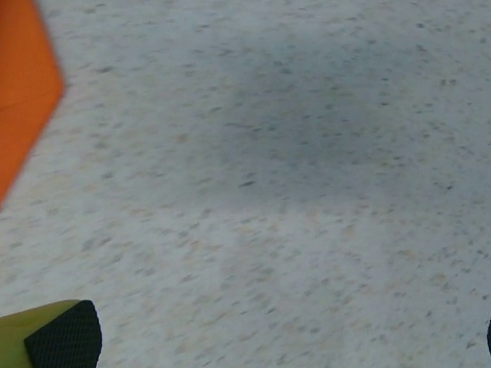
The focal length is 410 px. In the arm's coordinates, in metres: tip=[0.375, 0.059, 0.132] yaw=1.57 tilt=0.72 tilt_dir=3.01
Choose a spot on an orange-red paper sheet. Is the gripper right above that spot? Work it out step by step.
Orange-red paper sheet: pixel (7, 79)
Going straight down, the gripper lands at: (268, 296)
Error right in the image ≈ -0.142 m
Error up in the image ≈ 0.114 m
Image right, in the arm's axes = (cos(yaw), sin(yaw)) = (cos(1.57), sin(1.57)) = (0.001, 1.000)
Image up, in the arm's axes = (-sin(yaw), cos(yaw)) = (-1.000, 0.001)
Move = error right · image right + error up · image up = -0.142 · (0.001, 1.000) + 0.114 · (-1.000, 0.001) = (-0.114, -0.142) m
Target = tip + move = (0.375, 0.059) + (-0.114, -0.142) = (0.261, -0.083) m
Length of the move = √((-0.114)² + (-0.142)²) = 0.182 m
Lined up (within 0.02 m)? 0.182 ≥ 0.02, so no
